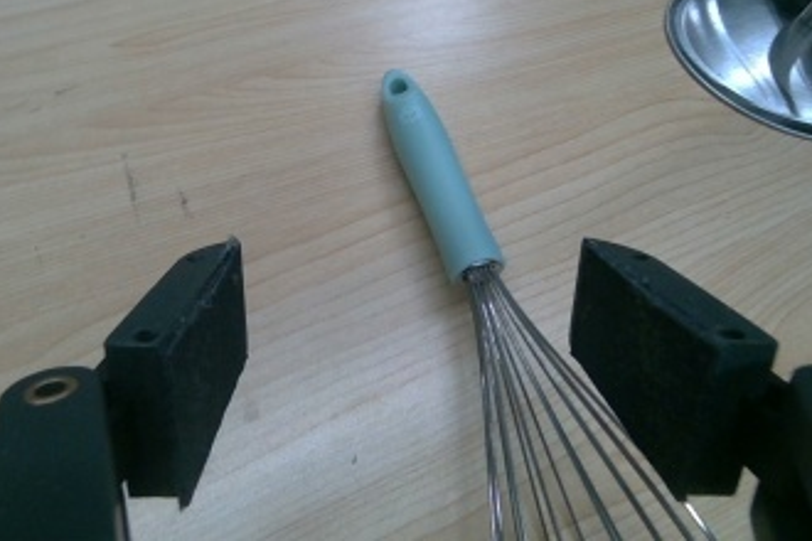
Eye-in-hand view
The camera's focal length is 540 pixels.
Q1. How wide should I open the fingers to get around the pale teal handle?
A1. 2.3 cm

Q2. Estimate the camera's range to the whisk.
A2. 18.6 cm

